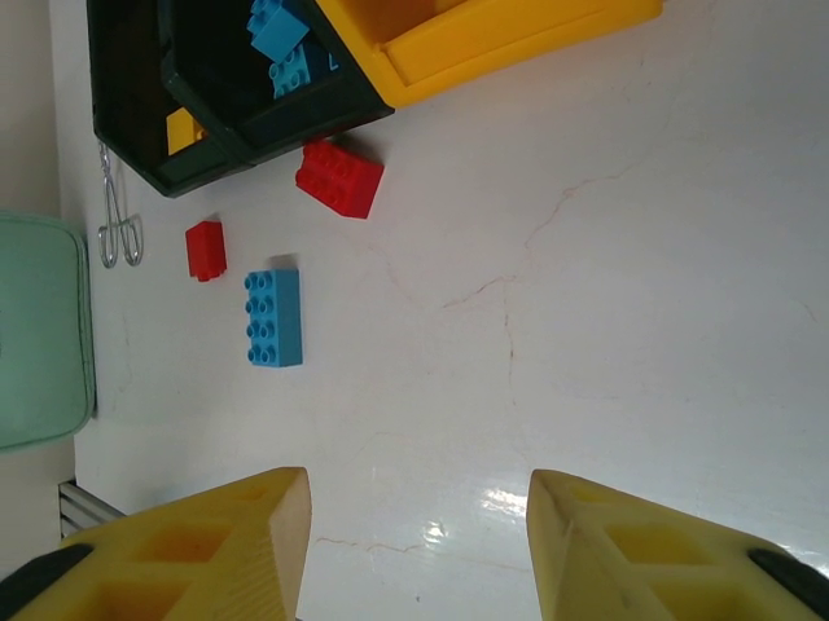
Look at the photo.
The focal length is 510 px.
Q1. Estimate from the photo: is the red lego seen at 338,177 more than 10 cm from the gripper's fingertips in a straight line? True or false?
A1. True

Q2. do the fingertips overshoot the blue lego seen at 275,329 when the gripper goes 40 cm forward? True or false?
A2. True

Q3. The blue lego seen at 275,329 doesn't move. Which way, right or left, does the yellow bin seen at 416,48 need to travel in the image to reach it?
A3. Left

